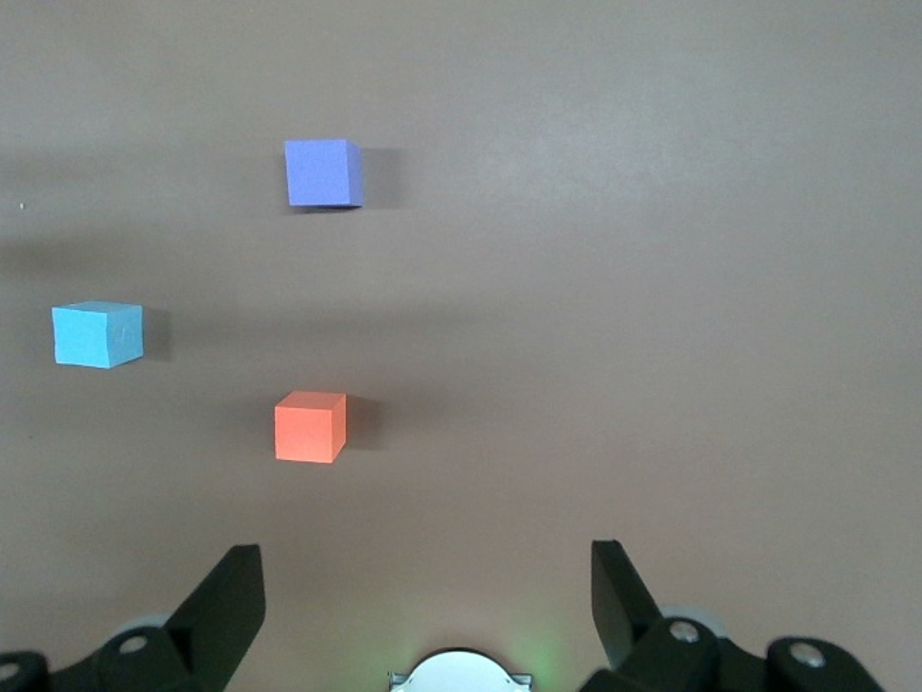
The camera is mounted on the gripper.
1. With 12 o'clock as straight ahead, which is closer to the direction of the orange block near (310, 427) for a viewer in front of the camera looking back at it: 3 o'clock or 9 o'clock?
A) 3 o'clock B) 9 o'clock
A)
2. Of left or right, which half of the picture contains the blue block near (98, 335)?
A) right B) left
B)
3. Splitting the image down the middle, would the right piece hold less or more of the blue block near (98, 335) than the left piece?
A) less B) more
A)
